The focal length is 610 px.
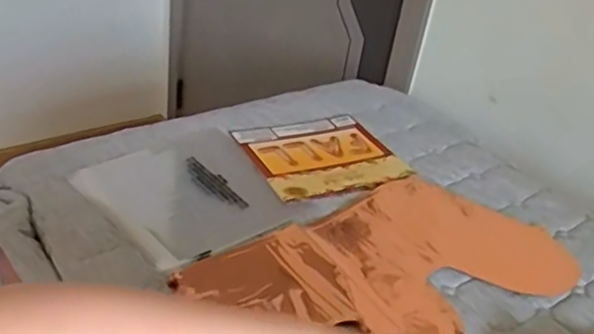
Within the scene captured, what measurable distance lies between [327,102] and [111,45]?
4.201 feet

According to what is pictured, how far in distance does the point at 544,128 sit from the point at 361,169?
0.414 meters

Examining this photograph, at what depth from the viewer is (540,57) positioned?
1014 millimetres

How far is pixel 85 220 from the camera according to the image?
62.0cm

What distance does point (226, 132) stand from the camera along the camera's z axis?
792 mm

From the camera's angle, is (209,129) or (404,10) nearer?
(209,129)

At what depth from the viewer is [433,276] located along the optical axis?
0.625 metres

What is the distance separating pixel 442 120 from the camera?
0.910 metres

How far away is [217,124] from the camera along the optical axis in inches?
31.66

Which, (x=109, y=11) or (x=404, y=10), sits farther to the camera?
(x=109, y=11)

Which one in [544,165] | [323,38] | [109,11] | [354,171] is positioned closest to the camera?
[354,171]

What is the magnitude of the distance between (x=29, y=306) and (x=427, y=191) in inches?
19.78

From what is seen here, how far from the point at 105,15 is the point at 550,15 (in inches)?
54.54

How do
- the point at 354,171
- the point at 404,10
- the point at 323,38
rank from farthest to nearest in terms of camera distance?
1. the point at 323,38
2. the point at 404,10
3. the point at 354,171

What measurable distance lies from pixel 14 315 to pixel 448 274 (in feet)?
1.389

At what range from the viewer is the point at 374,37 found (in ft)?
4.070

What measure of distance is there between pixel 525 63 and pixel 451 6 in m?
0.171

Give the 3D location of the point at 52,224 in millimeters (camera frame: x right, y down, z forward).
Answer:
(-251, 59, 615)

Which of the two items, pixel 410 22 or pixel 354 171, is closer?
pixel 354 171

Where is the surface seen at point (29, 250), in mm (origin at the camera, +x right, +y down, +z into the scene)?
(-266, 83, 594)

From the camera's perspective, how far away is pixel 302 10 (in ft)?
7.814

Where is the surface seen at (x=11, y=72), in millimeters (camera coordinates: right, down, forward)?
(-824, -273, 1722)

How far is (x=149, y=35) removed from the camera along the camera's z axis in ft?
6.697
